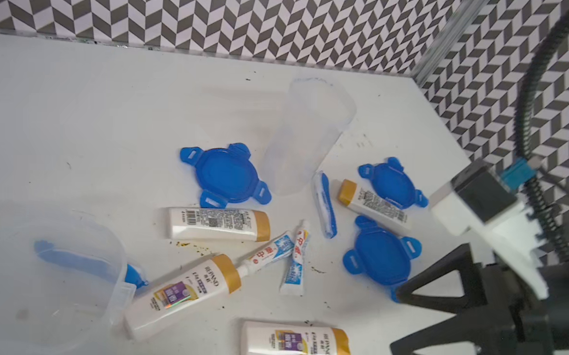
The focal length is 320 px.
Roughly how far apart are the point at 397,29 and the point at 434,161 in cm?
29.1

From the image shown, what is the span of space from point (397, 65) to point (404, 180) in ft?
1.256

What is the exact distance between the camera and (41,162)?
35.6cm

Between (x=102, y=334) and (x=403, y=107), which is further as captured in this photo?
(x=403, y=107)

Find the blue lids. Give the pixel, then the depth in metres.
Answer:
(223,175), 0.438 metres

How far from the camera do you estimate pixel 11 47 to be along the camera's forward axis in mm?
436

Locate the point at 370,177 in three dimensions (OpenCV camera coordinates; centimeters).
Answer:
(14.4, 0.5, 56.9)

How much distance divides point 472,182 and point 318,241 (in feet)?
0.831

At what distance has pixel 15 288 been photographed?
0.271 m

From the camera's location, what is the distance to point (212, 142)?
18.88 inches

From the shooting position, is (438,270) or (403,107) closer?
(438,270)

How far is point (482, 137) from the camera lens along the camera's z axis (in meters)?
0.783

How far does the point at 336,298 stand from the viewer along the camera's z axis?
402mm

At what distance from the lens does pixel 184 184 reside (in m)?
0.416

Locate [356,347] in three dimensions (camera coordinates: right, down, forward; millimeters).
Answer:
(85, 189, 373)

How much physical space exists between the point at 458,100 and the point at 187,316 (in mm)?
784

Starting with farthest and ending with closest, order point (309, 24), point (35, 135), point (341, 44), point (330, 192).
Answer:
point (341, 44) → point (309, 24) → point (330, 192) → point (35, 135)

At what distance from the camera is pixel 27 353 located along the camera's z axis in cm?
24.6
